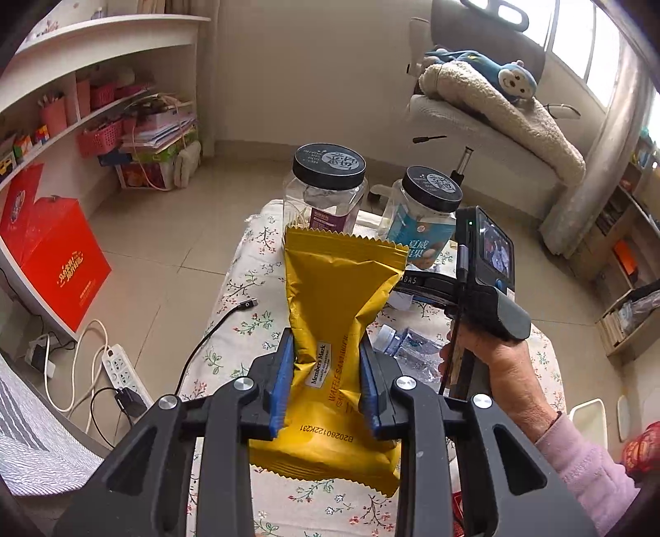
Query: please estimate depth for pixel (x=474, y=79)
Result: 39.9 cm
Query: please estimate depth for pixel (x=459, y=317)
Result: 18.3 cm
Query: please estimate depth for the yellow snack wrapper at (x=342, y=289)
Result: 11.0 cm
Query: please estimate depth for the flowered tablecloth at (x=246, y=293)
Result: 34.9 cm
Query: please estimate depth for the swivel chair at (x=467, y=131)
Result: 46.0 cm
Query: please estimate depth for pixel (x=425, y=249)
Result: 37.3 cm
